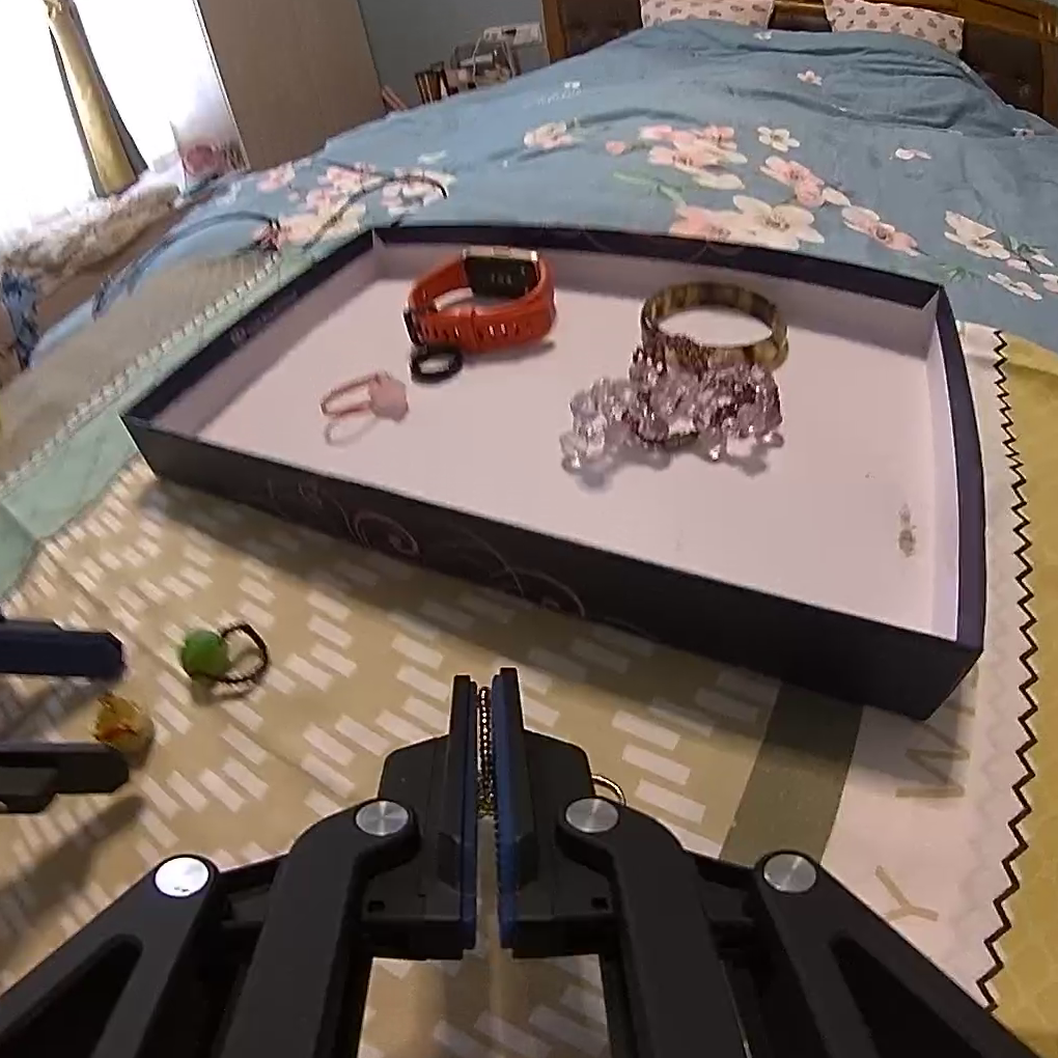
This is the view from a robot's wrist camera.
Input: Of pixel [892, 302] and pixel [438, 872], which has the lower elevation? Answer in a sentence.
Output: Pixel [892, 302] is lower.
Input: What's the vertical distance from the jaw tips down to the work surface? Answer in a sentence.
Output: I'd estimate 0.9 in.
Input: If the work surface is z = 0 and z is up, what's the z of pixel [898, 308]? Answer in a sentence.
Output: It's 0.6 in up.
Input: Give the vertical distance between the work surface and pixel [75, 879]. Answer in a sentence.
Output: Its height is 0.0 in.
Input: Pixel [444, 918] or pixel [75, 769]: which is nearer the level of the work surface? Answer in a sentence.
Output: It's pixel [75, 769].
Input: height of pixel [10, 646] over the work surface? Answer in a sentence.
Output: Its height is 1.2 in.
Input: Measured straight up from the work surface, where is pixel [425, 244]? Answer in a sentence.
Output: Its height is 0.7 in.
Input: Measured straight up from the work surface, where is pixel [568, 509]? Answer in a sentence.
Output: It's 0.0 in up.
